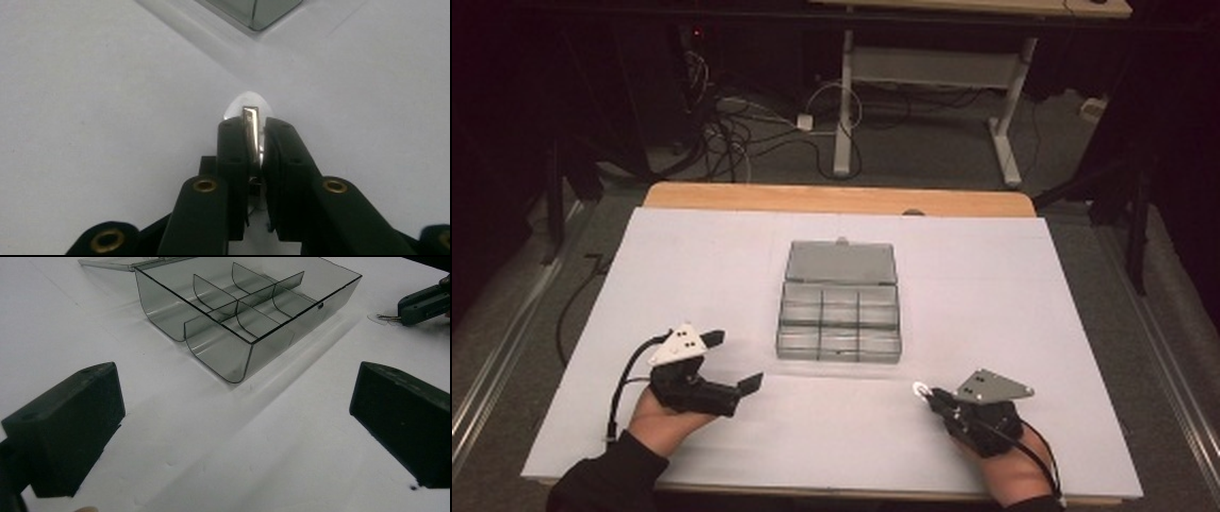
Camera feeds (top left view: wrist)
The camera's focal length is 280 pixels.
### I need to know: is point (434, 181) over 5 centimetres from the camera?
Yes

